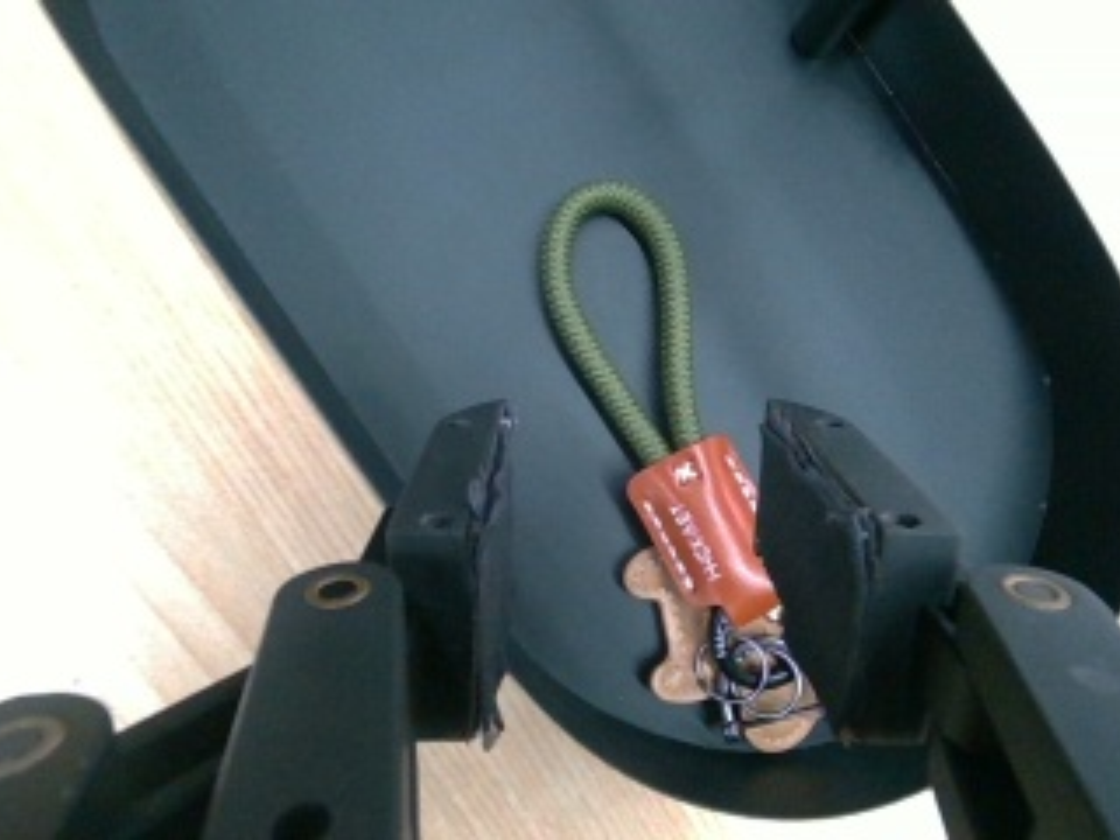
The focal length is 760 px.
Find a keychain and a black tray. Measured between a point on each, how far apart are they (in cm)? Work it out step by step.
Keychain: pixel (701, 572), depth ≈ 16.7 cm
Black tray: pixel (369, 134), depth ≈ 17.6 cm
Offset across the image ≈ 12.5 cm
Depth offset = 17.6 - 16.7 = 0.9 cm
Straight-line distance = √(offset across the image² + depth offset²) = √(12.5² + 0.9²) = 12.5 cm
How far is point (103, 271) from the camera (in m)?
0.169
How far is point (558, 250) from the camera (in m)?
0.176
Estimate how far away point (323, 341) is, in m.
0.173
